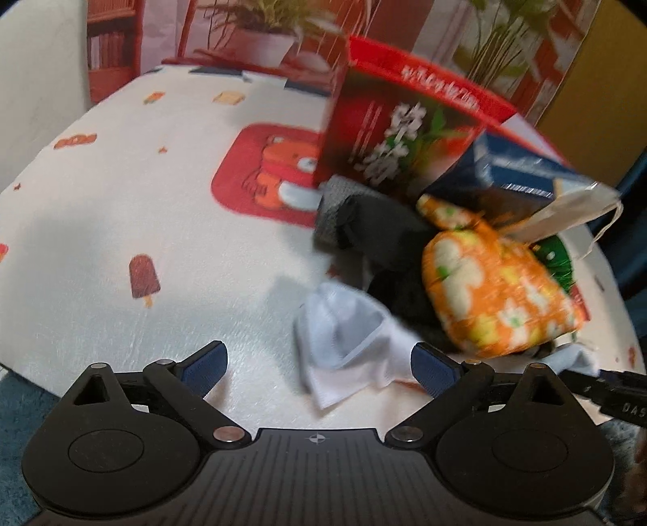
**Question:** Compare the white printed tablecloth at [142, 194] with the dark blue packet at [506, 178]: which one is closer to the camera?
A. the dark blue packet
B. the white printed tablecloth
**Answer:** A.

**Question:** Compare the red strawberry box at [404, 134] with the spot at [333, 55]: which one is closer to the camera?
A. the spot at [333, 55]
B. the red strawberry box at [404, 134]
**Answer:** B.

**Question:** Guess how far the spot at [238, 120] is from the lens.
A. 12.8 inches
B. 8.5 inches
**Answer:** A.

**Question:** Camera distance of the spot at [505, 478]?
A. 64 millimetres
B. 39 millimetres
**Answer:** B.

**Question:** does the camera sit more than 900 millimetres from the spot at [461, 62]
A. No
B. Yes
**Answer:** A.

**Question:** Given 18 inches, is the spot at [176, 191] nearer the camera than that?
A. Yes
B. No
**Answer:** A.

